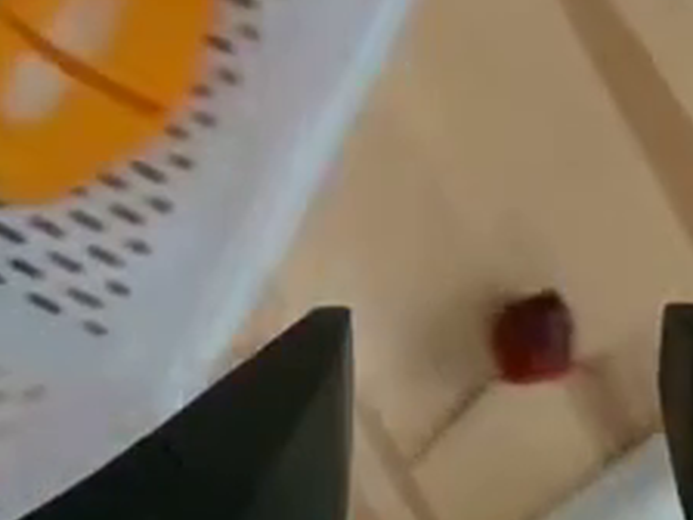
<question>Estimate the camera's range to point [360, 119]. (in centimetres)</question>
<answer>About 22.8 centimetres</answer>
<question>Tell me the distance between the camera and point [249, 391]. (in centimetres)</question>
<answer>About 8.4 centimetres</answer>
<question>Is point [196, 242] or point [66, 509] the nearer one?</question>
<answer>Point [66, 509]</answer>
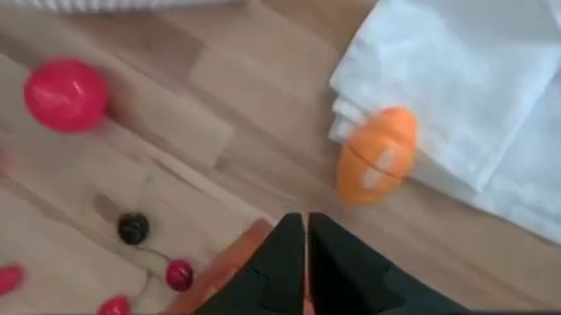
<question>Estimate the camera's range to point [139, 117]. (in centimetres)</question>
<answer>About 31.3 centimetres</answer>
<question>Tell me the distance between the camera and point [109, 183]. (in centimetres)</question>
<answer>About 32.1 centimetres</answer>
<question>Is point [419, 161] or point [80, 308] the nearer one?</question>
<answer>Point [419, 161]</answer>
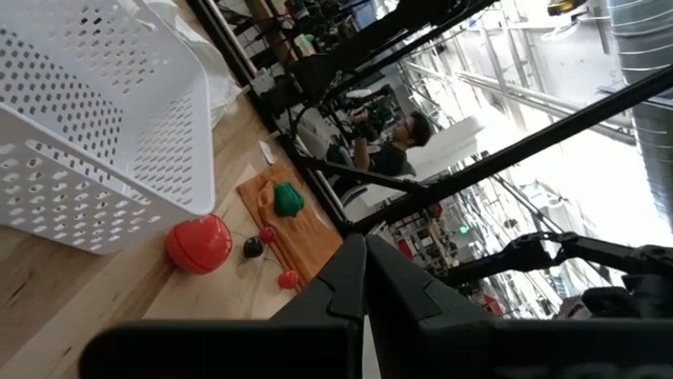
<question>Estimate the camera's range to point [222, 300]. (in centimetres)</question>
<answer>About 32.8 centimetres</answer>
<question>Tell me the distance between the camera and point [445, 90]. (in centimetres)</question>
<answer>About 421.1 centimetres</answer>
<question>Is point [159, 314] or point [347, 273] the nearer one?</question>
<answer>Point [347, 273]</answer>
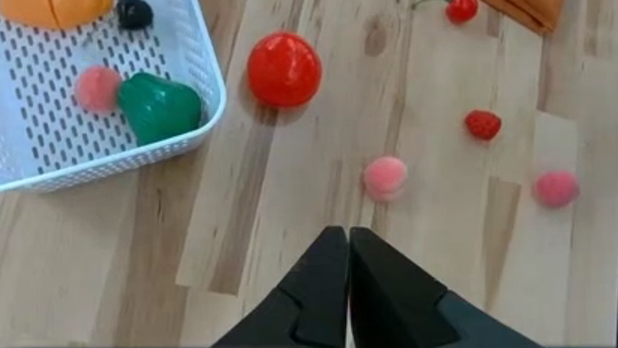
<question>Estimate the camera's range to point [311, 329]. (in centimetres)</question>
<answer>About 6.2 centimetres</answer>
<question>Tell me the distance between the camera and point [402, 194]. (in centimetres)</question>
<answer>About 38.4 centimetres</answer>
<question>Is point [23, 287] or point [590, 102] the nearer one?</question>
<answer>Point [23, 287]</answer>
